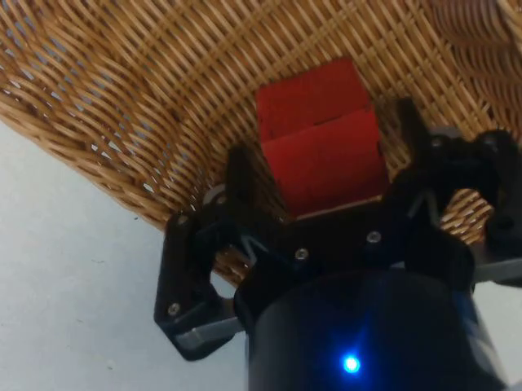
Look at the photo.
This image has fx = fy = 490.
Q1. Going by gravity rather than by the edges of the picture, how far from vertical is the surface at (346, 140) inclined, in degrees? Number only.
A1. 83

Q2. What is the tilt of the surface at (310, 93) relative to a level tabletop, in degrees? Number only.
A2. 89

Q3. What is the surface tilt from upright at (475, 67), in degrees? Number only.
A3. 21

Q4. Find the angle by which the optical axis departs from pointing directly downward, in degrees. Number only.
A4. 40

